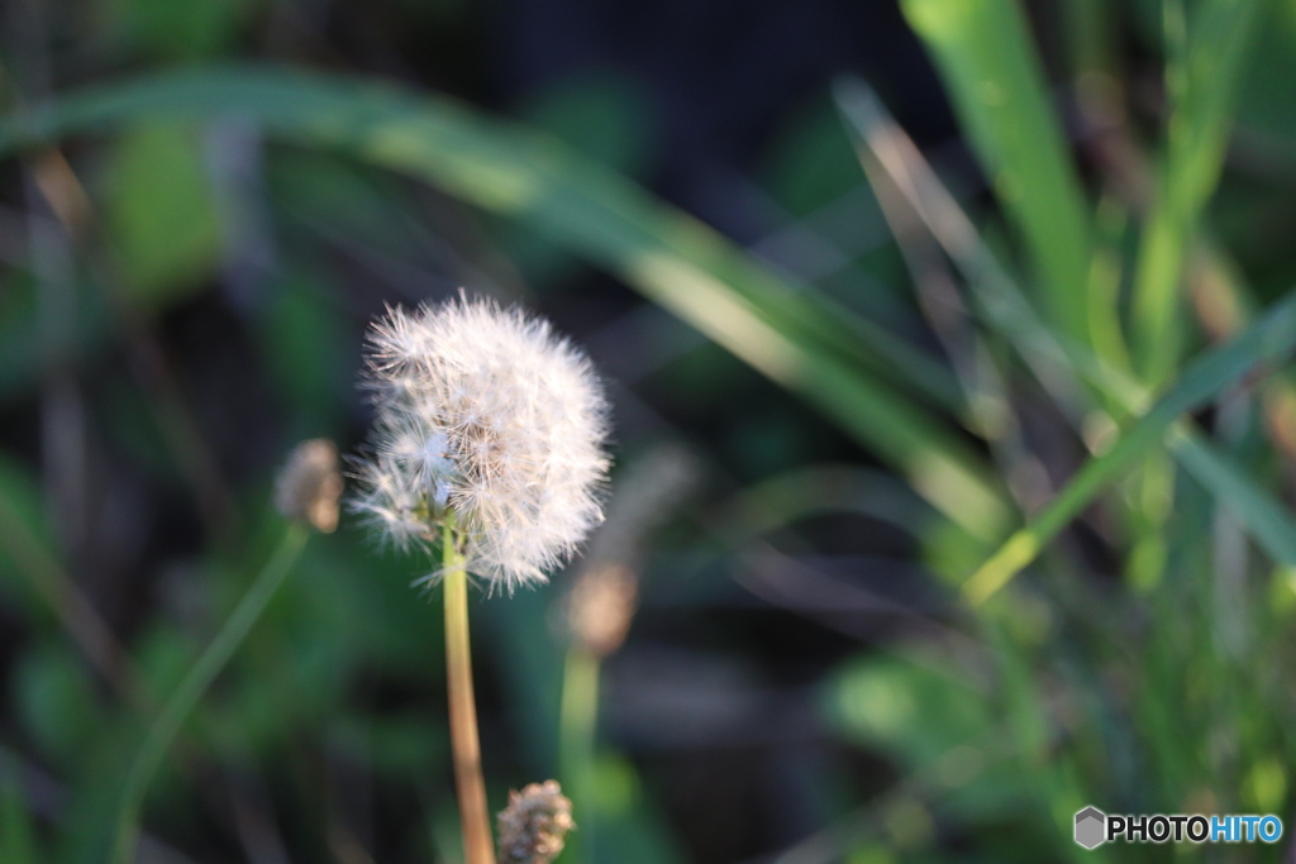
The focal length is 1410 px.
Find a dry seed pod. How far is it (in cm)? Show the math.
Position in the image: (603, 607)
Opposite edges: (591, 653), (613, 563)
Apparent size = sqrt((613 - 591)^2 + (653 - 563)^2) = 93 px
True size: about 1.3 cm
Depth = focal length * true size / apparent size = 1410 * 1.3 / 93 = 19.7 cm
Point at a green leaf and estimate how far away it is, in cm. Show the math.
Position in the image: (161, 214)
Opposite edges: (155, 123), (168, 305)
Apparent size = sqrt((168 - 155)^2 + (305 - 123)^2) = 182 px
True size: about 4.2 cm
Depth = focal length * true size / apparent size = 1410 * 4.2 / 182 = 32.5 cm
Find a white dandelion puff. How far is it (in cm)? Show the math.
Position in the image: (484, 438)
Opposite edges: (419, 309), (543, 581)
Apparent size = sqrt((543 - 419)^2 + (581 - 309)^2) = 299 px
True size: about 3.8 cm
Depth = focal length * true size / apparent size = 1410 * 3.8 / 299 = 17.9 cm
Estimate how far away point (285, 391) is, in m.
0.328
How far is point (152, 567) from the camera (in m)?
0.319
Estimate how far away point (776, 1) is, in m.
0.362
